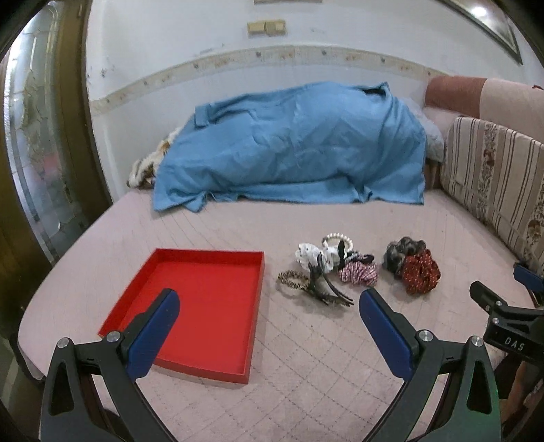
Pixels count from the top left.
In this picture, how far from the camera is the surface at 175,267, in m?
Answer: 0.394
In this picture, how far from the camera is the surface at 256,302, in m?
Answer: 0.285
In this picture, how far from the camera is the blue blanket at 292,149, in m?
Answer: 0.621
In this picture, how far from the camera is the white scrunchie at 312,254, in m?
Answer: 0.356
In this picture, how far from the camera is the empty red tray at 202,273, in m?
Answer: 0.381
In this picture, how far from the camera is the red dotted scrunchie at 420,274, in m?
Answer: 0.286
